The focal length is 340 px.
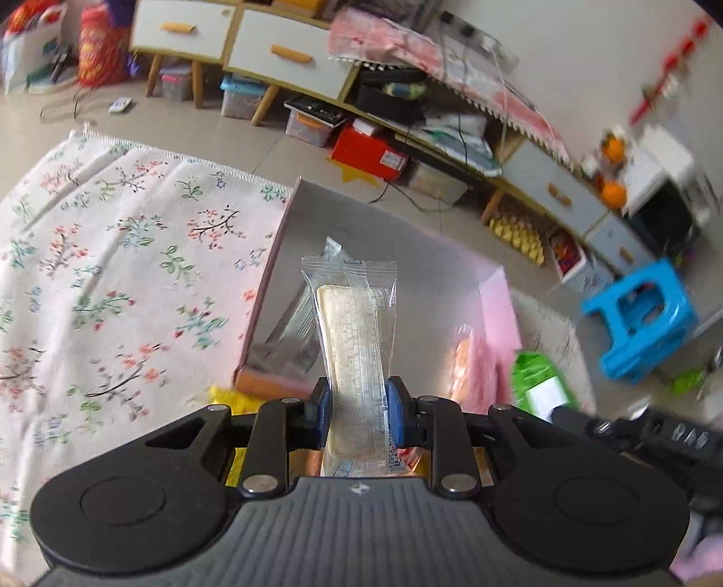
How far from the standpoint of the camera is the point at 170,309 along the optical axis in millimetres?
221

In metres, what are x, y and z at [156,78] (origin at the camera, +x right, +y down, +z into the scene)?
(-0.679, -0.768, 0.777)

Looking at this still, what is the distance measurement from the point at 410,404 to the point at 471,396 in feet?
0.584

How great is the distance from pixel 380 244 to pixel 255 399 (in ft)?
0.684

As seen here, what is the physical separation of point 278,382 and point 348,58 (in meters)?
0.877

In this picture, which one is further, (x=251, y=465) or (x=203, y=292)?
(x=203, y=292)

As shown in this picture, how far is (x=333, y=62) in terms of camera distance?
2.395 ft

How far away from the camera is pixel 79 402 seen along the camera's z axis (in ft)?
0.512

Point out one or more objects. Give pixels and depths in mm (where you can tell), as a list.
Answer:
- silvery packet [289,334]: 220 mm
- floral cloth [113,253]: 218 mm
- pink box [267,289]
- clear-wrapped wafer bar [355,343]

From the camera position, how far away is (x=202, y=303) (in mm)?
235

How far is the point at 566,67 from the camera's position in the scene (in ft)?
2.573

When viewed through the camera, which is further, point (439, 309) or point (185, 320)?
point (439, 309)

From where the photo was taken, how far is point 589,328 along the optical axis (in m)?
1.137

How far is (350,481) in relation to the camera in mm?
62

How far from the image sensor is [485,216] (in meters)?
1.119

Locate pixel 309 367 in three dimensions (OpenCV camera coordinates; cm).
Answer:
(-3.3, 4.0, 22.2)

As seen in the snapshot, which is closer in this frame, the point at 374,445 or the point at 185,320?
the point at 374,445

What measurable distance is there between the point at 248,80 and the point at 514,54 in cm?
88.7
